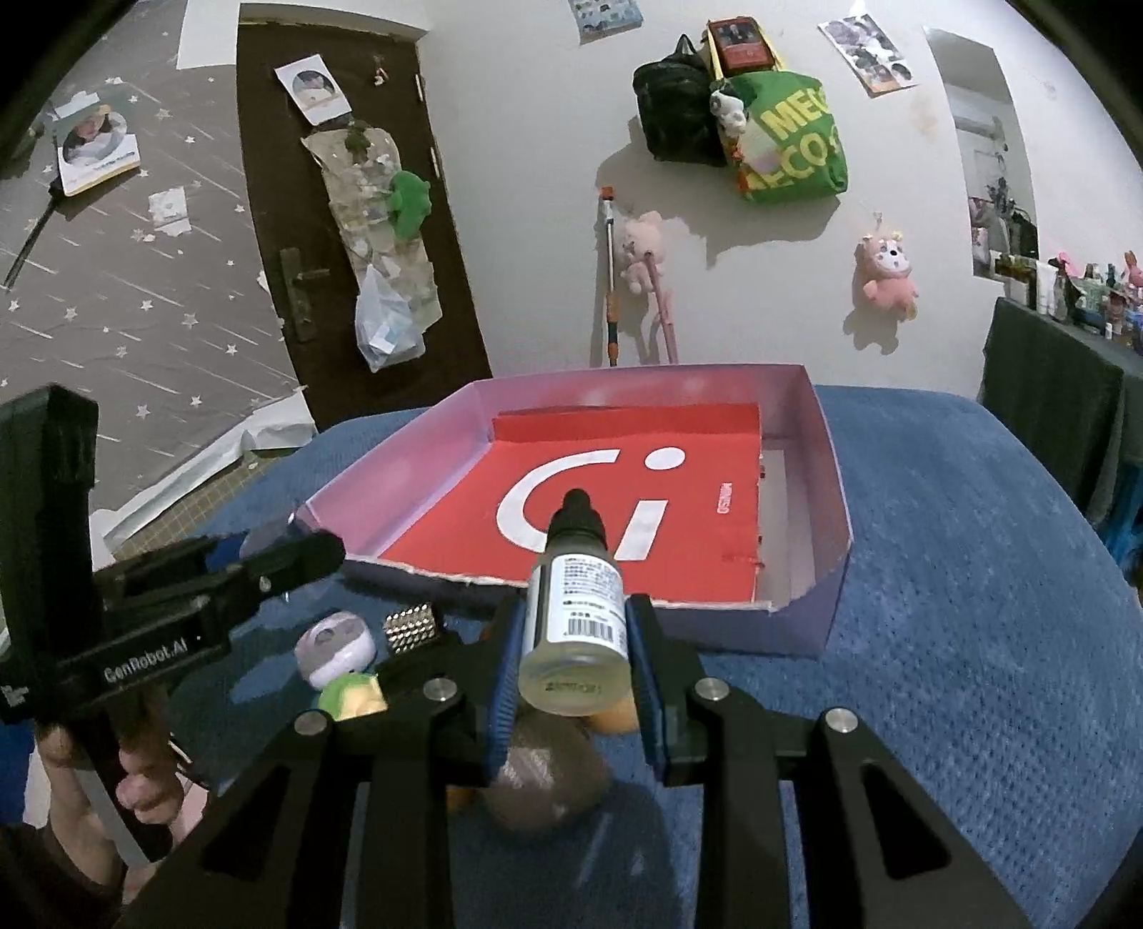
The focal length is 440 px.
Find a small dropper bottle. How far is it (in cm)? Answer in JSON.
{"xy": [573, 656], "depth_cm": 9.4}
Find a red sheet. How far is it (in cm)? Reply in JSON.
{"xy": [680, 469], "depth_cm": 32.9}
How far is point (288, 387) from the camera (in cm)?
85.9
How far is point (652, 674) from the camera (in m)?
0.081
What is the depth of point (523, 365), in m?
1.629
